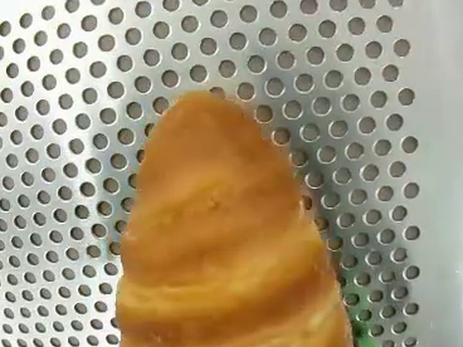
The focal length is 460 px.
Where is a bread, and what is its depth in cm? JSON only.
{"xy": [228, 297], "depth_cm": 9.7}
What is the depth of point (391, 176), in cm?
12.8
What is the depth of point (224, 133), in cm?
9.8
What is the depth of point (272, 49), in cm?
11.6
